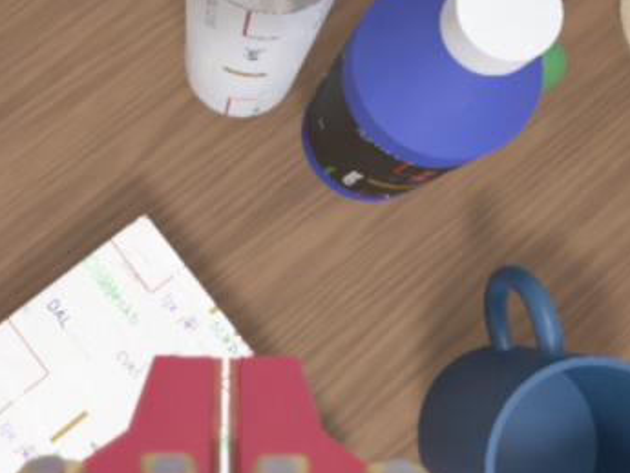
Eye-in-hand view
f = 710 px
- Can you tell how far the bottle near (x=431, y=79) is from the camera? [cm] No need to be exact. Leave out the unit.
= 22
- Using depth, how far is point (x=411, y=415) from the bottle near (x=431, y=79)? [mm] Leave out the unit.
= 178
